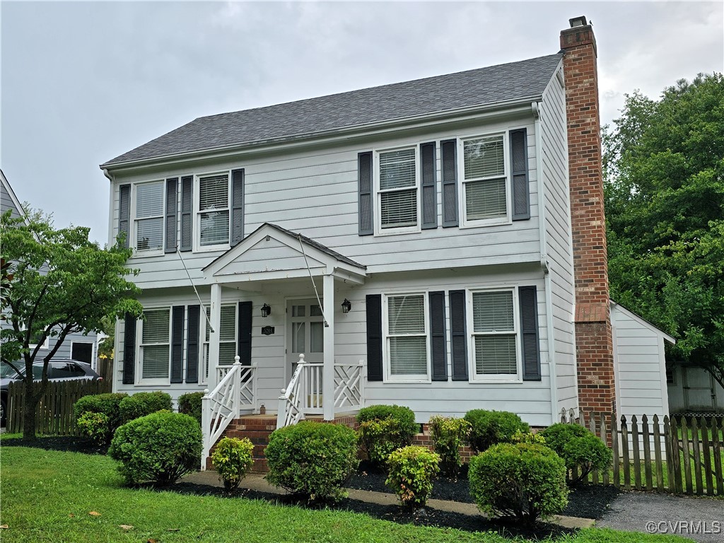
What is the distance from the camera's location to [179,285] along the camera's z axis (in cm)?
1313

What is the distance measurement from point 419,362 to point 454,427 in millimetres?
1954

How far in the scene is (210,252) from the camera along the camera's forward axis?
1298 centimetres

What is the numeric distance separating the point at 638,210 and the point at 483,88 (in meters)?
14.2

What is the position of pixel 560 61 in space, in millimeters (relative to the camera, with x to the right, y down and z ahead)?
(4130, -4366, 12977)

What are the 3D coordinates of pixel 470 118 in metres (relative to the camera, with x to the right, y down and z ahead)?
(1.92, -2.71, 11.05)

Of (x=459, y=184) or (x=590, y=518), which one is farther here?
(x=459, y=184)

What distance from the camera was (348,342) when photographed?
1176 cm

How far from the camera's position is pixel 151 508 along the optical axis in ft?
22.8

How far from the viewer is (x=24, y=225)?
44.4ft

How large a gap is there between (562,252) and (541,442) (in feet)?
14.5

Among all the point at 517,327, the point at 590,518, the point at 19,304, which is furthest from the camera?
the point at 19,304

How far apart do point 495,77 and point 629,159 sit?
624 inches

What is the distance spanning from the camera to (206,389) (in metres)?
10.1

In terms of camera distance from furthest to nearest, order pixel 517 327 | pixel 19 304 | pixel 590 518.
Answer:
pixel 19 304
pixel 517 327
pixel 590 518

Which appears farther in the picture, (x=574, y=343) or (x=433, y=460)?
(x=574, y=343)

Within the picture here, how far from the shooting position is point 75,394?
1422cm

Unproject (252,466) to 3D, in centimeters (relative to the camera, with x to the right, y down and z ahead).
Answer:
(-165, 293, 934)

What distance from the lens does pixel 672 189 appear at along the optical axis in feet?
72.1

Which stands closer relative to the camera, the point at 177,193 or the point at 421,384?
the point at 421,384

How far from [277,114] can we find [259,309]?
5.32m

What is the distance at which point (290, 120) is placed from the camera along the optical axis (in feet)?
46.3

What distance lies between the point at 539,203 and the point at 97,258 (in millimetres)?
8636
